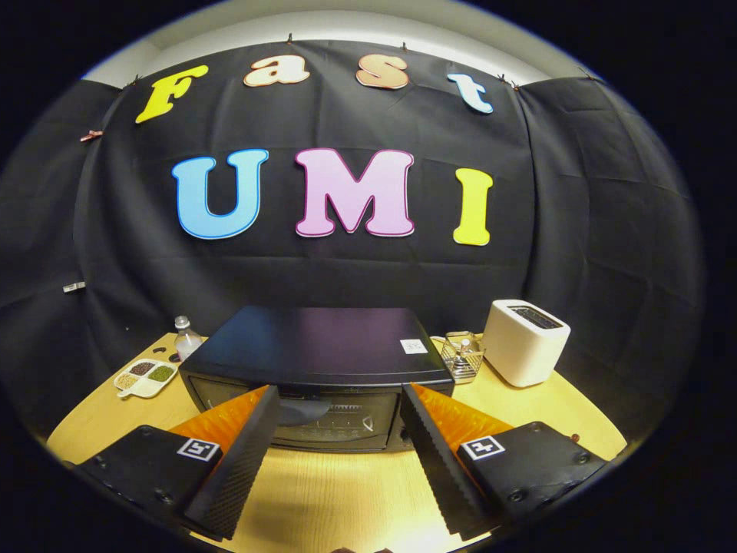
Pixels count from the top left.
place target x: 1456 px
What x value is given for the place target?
1456 px
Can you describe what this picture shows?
A two-fingered gripper reaches toward a black oven-like box on a wooden table, with a few other items around it and colourful letters on a black curtain behind.
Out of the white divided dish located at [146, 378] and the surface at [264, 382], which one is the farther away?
the white divided dish located at [146, 378]
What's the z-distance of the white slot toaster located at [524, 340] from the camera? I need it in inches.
approximately 17.4 in
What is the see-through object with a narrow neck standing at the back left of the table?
It looks like a small clear bottle.
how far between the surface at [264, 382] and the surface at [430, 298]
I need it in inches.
approximately 27.2 in
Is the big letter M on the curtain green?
No, the big letter M is pinkish purple.
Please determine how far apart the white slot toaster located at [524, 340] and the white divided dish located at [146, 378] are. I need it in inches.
approximately 33.0 in
